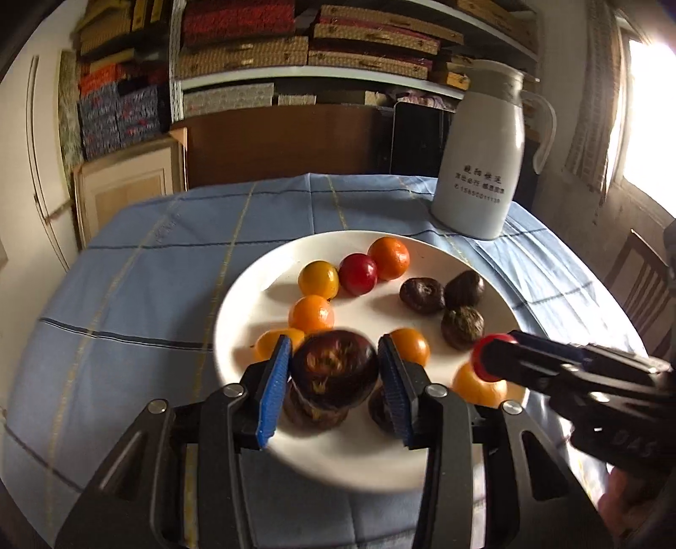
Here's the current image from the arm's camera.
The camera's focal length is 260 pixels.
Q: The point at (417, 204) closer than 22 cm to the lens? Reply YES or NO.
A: NO
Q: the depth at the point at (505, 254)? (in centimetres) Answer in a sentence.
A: The point at (505, 254) sits 35.0 cm from the camera.
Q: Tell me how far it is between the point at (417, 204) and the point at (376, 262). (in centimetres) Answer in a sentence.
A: The direct distance between the point at (417, 204) and the point at (376, 262) works out to 26.0 cm.
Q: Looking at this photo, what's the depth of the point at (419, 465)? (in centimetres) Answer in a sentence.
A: The point at (419, 465) sits 11.7 cm from the camera.
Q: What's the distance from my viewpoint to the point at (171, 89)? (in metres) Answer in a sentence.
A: The estimated depth of the point at (171, 89) from the camera is 0.695 m.
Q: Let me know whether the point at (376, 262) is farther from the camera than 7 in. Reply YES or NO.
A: YES
